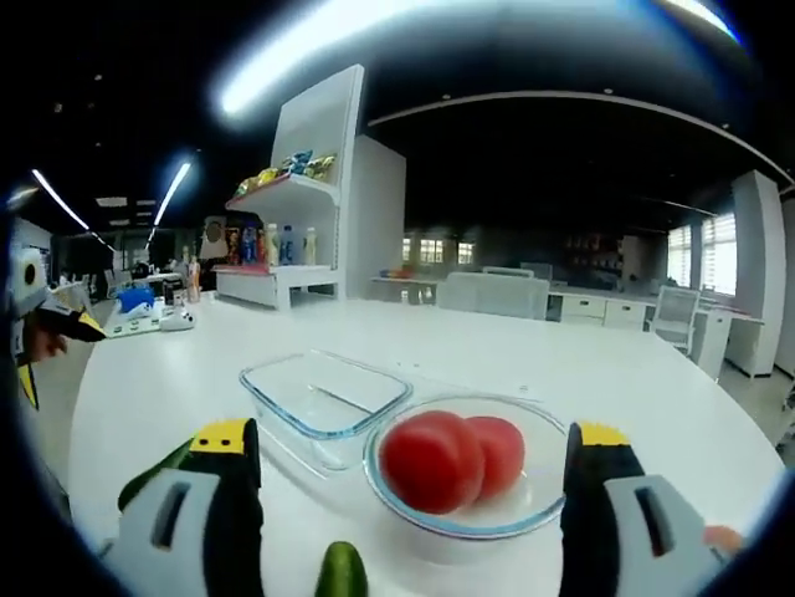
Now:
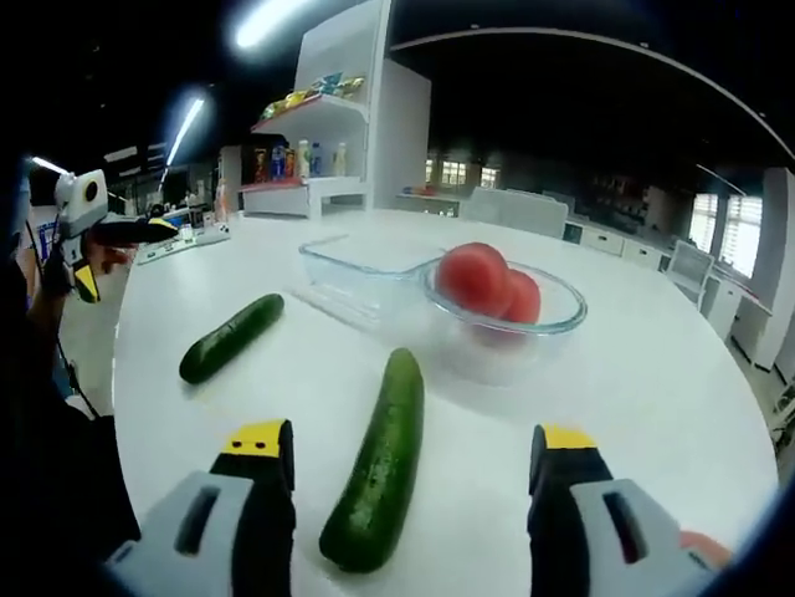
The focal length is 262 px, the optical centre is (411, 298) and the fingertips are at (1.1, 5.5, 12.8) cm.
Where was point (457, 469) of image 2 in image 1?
out of view
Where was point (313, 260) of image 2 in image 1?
[254, 397]
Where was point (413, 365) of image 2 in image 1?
[353, 567]
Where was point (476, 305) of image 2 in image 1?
[430, 502]
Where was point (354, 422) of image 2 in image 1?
out of view
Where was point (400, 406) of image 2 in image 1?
out of view
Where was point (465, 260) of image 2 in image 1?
[414, 442]
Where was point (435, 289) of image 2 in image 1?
[381, 475]
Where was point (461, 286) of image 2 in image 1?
[411, 481]
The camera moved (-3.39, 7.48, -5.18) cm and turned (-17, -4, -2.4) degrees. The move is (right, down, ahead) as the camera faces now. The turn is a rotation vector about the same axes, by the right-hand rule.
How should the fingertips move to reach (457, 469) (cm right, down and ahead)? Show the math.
Same point in image 1: out of view, so can't triangulate
Estimated depth ≈ 13.6 cm
Right of the camera ≈ 2.9 cm
Down from the camera ≈ 10.6 cm
Offset = (right, down, depth) - fingertips = (2.9, 10.6, 13.6) - (1.1, 5.5, 12.8) = (1.8, 5.1, 0.8) cm
Between the fingers? no
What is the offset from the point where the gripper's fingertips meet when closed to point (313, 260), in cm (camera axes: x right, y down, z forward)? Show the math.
Same point in image 1: (254, 397)
Lens distortion: too large to triangulate
Estimated depth ≈ 32.1 cm
Right of the camera ≈ -12.7 cm
Down from the camera ≈ -4.9 cm
Offset = (right, down, depth) - fingertips = (-12.7, -4.9, 32.1) - (1.1, 5.5, 12.8) = (-13.8, -10.4, 19.3) cm
Between the fingers? no
